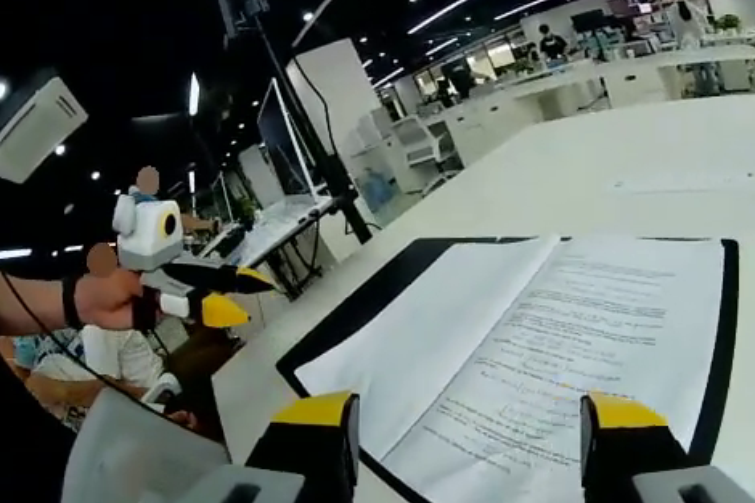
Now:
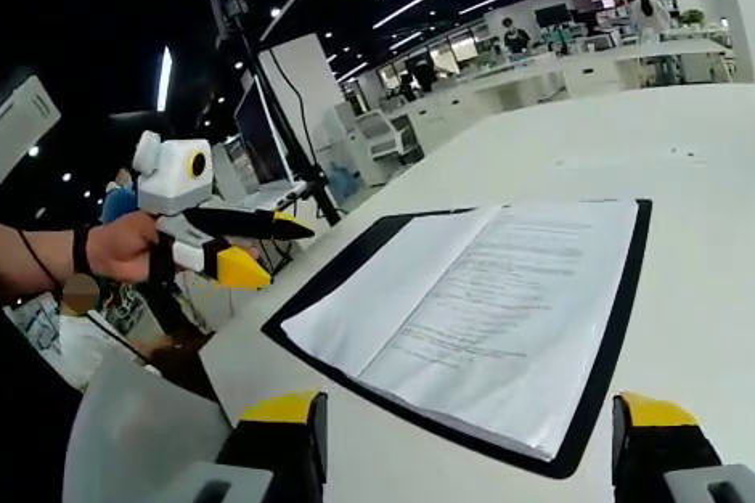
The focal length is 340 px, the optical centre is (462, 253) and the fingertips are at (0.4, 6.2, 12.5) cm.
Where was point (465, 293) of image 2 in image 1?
[519, 362]
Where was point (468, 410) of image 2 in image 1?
out of view
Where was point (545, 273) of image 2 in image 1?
[621, 341]
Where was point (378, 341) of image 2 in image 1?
[407, 416]
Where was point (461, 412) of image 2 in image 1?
out of view
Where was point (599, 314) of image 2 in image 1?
[691, 399]
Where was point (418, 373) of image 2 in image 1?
[458, 472]
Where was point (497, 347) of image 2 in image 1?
[562, 450]
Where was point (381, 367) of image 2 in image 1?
[410, 455]
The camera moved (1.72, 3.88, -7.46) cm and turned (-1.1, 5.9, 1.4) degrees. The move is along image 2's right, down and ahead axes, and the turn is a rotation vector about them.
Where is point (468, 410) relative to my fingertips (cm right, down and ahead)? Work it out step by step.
In image 1: out of view, so can't triangulate
Depth ≈ 20.9 cm
Right of the camera ≈ 0.4 cm
Down from the camera ≈ 10.4 cm
Offset = (right, down, depth) - fingertips = (0.4, 10.4, 20.9) - (0.4, 6.2, 12.5) = (0.0, 4.2, 8.4) cm
Between the fingers? no
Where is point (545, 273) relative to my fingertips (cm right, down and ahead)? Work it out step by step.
In image 1: (621, 341)
Lens distortion: too large to triangulate
Depth ≈ 31.0 cm
Right of the camera ≈ 7.7 cm
Down from the camera ≈ 1.9 cm
Offset = (right, down, depth) - fingertips = (7.7, 1.9, 31.0) - (0.4, 6.2, 12.5) = (7.3, -4.3, 18.5) cm
Between the fingers? no
